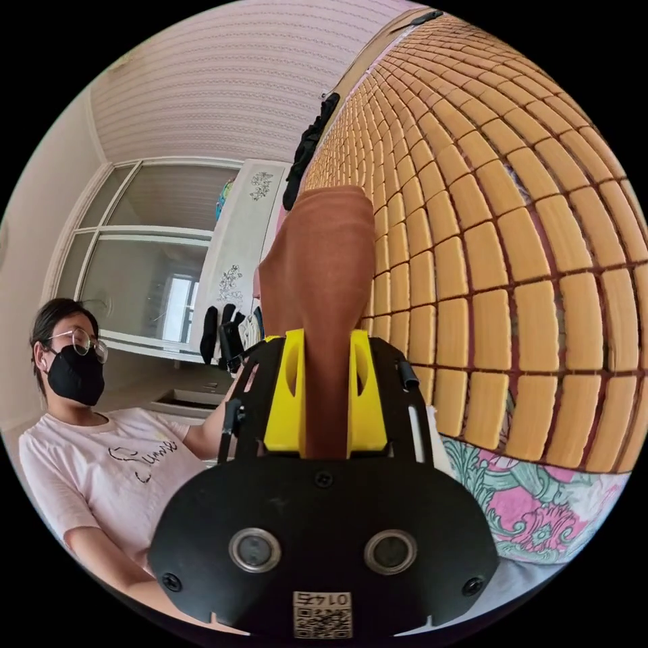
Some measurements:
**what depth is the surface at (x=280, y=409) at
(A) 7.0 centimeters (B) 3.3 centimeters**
A

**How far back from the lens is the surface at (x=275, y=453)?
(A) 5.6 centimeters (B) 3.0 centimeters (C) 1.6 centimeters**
A

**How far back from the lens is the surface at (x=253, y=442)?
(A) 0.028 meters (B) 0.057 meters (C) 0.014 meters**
B

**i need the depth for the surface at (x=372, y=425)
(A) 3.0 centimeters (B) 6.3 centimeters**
B

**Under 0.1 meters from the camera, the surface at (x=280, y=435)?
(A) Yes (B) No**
A

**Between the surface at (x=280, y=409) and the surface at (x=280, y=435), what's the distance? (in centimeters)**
1.1 centimeters

